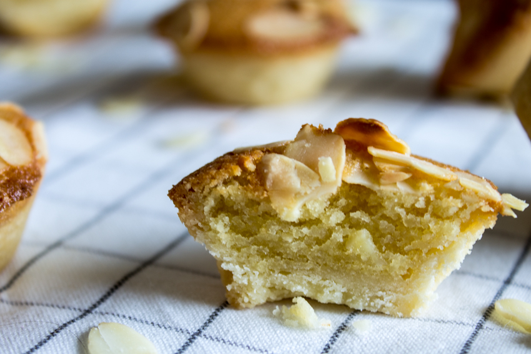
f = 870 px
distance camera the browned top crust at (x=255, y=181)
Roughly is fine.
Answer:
roughly 16 centimeters
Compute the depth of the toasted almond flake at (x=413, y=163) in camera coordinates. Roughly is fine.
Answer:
roughly 16 centimeters
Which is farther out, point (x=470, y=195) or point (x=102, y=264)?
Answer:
point (x=102, y=264)
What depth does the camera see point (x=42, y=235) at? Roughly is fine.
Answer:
roughly 21 centimeters
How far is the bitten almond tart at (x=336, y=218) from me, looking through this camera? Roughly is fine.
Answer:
roughly 17 centimeters
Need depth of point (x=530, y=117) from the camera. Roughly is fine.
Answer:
roughly 20 centimeters
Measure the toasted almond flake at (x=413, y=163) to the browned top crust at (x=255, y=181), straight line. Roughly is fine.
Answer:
roughly 3 centimeters
